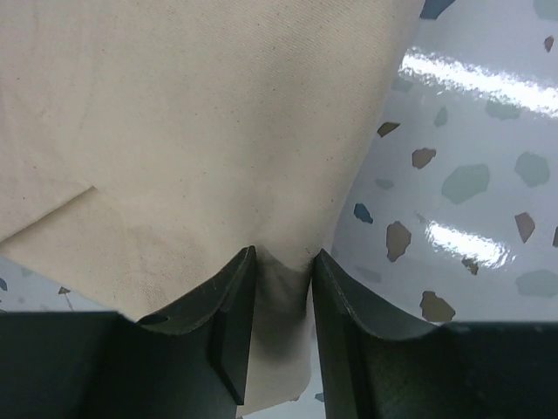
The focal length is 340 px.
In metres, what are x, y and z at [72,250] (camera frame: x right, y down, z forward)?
(-0.131, 0.022, 0.209)

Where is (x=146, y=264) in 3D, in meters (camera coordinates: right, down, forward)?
(-0.079, 0.028, 0.192)

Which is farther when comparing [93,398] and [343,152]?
[343,152]

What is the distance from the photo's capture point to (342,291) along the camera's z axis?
0.310 feet

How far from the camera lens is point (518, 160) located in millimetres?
144

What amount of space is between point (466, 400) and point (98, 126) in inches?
7.98

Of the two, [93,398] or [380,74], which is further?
[380,74]

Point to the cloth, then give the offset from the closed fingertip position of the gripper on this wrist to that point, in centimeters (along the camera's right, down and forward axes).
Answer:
(174, 131), offset (-5.2, -5.8, 1.6)

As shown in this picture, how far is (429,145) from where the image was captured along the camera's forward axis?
0.152m

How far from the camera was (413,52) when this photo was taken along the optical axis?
0.471ft

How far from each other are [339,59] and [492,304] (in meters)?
0.133

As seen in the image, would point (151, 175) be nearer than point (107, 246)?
Yes

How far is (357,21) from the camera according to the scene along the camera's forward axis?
12.3 cm

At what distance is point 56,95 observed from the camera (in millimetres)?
190

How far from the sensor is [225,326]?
78 mm

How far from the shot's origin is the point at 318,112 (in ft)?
0.441

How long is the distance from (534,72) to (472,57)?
0.024m

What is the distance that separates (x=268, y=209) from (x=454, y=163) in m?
0.085
